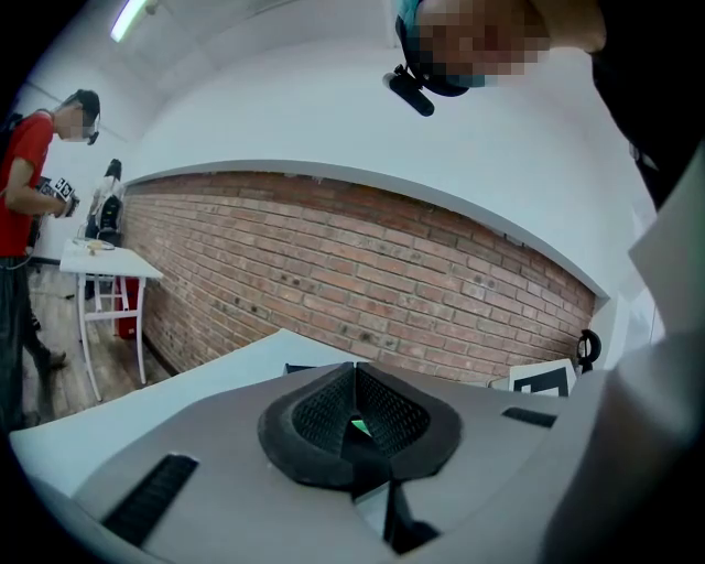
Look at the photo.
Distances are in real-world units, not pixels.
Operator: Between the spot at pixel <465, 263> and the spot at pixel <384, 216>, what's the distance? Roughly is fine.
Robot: About 38 cm
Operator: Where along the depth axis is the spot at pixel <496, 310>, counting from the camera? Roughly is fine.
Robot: About 58 cm
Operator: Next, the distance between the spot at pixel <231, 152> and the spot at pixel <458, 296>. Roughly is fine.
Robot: About 123 cm
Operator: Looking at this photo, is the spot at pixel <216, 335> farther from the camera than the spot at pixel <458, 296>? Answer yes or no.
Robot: Yes
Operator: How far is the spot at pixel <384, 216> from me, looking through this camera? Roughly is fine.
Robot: About 64 cm
